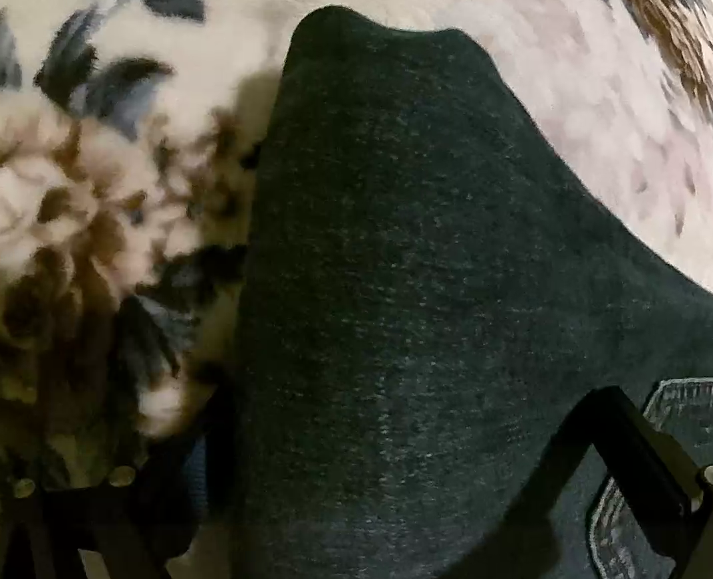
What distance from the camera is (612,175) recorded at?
0.14m

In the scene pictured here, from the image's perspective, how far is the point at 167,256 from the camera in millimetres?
102

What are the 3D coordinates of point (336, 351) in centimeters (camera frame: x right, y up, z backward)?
(-0.4, -1.2, -7.5)

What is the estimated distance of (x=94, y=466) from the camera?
0.298 ft

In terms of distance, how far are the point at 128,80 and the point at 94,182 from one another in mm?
29

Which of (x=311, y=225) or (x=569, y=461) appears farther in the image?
(x=569, y=461)

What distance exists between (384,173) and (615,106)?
0.14 meters

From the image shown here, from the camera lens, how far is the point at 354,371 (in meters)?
0.08

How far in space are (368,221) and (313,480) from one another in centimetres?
5.1

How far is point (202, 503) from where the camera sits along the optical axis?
8.3cm

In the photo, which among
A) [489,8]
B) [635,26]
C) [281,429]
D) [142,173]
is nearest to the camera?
[281,429]

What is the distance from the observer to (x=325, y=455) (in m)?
0.07

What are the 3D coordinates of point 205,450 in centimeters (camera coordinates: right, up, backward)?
(-3.7, -3.8, -8.8)

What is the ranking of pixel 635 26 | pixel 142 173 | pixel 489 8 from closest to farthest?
1. pixel 142 173
2. pixel 489 8
3. pixel 635 26

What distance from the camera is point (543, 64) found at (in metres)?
0.13

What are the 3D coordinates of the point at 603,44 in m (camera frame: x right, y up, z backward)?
(0.117, 0.120, -0.146)

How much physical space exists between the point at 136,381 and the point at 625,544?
0.19 meters

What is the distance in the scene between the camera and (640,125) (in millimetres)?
153

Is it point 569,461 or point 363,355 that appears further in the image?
point 569,461

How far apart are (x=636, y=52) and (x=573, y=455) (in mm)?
209

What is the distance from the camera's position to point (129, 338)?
99 millimetres

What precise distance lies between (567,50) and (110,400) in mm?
210

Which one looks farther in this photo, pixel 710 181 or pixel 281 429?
pixel 710 181
